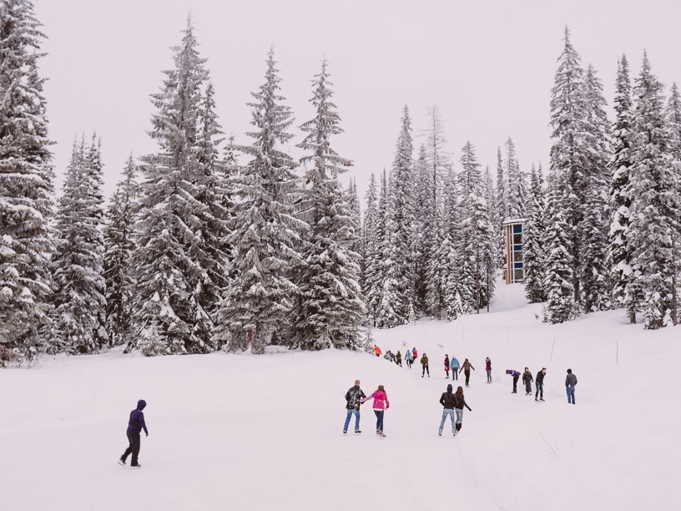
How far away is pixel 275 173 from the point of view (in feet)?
81.6

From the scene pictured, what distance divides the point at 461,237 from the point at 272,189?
125 feet

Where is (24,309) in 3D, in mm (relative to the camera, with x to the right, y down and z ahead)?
(-12243, 2087, 18069)

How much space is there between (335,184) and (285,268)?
6.04m

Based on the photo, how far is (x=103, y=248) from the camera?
32136 millimetres

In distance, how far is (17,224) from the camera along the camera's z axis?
1836cm

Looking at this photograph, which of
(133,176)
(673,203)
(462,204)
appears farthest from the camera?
(462,204)

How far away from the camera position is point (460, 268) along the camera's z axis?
55032mm

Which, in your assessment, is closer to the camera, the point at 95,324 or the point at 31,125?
the point at 31,125

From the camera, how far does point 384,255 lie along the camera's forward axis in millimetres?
54176

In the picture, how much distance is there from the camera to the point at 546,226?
45.2 m

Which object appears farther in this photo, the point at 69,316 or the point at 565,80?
the point at 565,80

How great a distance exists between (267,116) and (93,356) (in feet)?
53.9

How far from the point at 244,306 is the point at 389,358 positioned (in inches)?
626

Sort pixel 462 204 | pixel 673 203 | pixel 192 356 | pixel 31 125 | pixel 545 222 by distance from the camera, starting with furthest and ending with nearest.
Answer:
pixel 462 204 → pixel 545 222 → pixel 673 203 → pixel 192 356 → pixel 31 125

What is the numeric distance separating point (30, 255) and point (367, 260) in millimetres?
49409

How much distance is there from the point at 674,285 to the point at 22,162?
34.0 meters

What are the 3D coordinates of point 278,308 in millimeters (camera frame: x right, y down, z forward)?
(-3091, 2641, 23020)

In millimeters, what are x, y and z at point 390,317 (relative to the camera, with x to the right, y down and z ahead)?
(5861, 7199, 53290)

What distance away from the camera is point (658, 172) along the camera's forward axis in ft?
91.8

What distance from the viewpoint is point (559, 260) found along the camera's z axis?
135 feet

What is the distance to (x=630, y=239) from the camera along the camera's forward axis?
29.4 metres

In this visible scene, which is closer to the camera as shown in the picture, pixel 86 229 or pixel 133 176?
pixel 86 229
